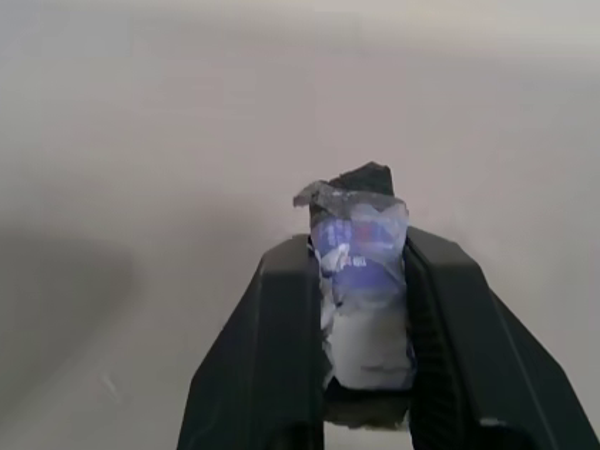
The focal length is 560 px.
| point (369, 356) depth from viewpoint | 7.7 centimeters |
| point (411, 304) camera depth | 7.8 centimeters |
| distance from point (365, 202) to point (405, 420) | 3.2 centimeters |
| point (459, 285) distance from lens | 7.4 centimeters |
| point-to-point distance point (411, 304)–point (459, 285) | 0.8 centimeters |
| depth to point (405, 420) | 7.9 centimeters |
| distance point (302, 351) to point (358, 370) | 1.4 centimeters |
